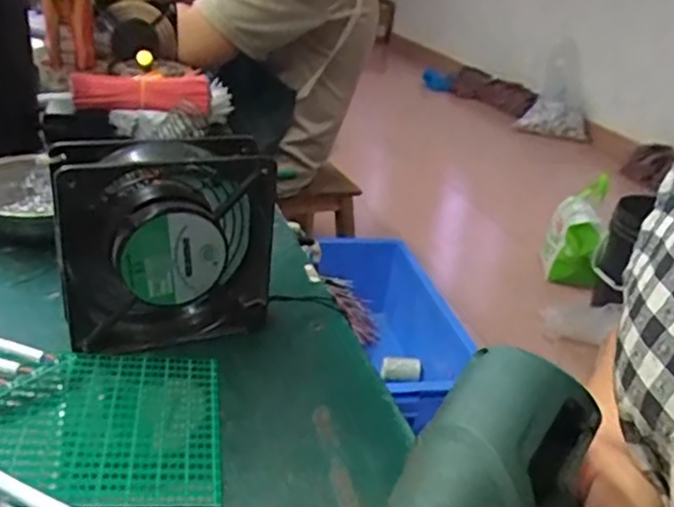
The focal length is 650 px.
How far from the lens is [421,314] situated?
135.2cm

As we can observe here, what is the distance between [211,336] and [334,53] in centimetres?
96.0

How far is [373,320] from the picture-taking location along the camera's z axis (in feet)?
4.480

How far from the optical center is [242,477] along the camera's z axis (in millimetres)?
314

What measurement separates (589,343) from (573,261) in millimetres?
562

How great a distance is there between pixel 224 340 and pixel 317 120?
1.016m

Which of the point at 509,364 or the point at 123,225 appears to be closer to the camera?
the point at 509,364

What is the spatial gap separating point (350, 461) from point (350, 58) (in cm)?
107.5

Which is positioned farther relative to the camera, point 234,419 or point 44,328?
point 44,328

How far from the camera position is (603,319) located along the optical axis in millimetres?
2088

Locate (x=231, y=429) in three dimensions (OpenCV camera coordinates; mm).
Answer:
(-55, 91, 339)

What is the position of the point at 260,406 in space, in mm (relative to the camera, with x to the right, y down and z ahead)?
(-42, 85, 363)

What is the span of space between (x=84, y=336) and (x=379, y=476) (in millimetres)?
185

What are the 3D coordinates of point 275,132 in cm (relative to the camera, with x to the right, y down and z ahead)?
(-12.7, -25.1, 136.0)

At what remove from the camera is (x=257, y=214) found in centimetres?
38.9

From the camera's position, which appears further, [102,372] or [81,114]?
[81,114]

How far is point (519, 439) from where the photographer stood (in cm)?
17.8

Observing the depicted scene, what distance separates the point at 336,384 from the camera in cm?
39.4

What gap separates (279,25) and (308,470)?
1006mm

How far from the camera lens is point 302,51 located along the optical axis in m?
1.242

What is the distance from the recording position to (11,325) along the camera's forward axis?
40.9 centimetres

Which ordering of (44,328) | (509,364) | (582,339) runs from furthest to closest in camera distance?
(582,339) → (44,328) → (509,364)

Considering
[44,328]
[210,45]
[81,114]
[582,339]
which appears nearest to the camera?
[44,328]
